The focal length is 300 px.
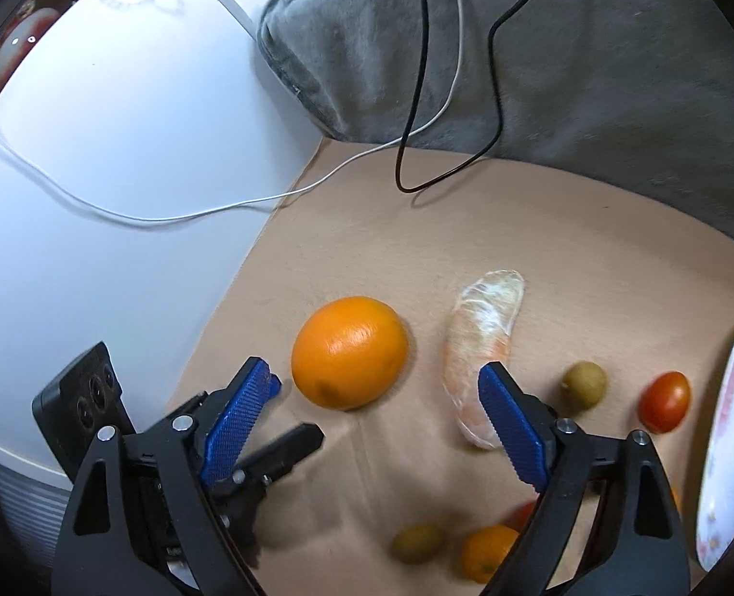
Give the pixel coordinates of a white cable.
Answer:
(253, 200)

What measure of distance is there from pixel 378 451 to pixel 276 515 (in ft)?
0.338

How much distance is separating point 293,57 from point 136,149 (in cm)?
17.5

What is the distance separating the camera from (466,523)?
126 mm

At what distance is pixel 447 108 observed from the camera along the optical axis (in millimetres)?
203

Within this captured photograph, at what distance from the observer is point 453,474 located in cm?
14.4

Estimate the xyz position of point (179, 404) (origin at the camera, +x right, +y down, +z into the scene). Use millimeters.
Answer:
(-226, 131, 290)

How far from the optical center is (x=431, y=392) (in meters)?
0.172

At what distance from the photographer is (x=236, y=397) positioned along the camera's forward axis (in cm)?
8.3

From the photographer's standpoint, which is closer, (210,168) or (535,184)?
(535,184)

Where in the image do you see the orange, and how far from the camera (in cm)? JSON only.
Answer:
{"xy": [350, 352], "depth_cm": 15.4}

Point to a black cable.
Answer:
(404,142)

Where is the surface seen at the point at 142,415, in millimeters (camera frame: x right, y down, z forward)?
(-286, 154, 279)

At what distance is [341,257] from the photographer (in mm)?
254

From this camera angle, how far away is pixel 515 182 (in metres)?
0.200

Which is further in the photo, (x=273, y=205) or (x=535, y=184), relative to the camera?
(x=273, y=205)

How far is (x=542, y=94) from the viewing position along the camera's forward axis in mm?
135

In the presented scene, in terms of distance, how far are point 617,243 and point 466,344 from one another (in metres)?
0.127

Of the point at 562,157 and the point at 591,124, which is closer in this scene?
the point at 591,124

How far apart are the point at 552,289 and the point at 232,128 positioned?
32.4 centimetres
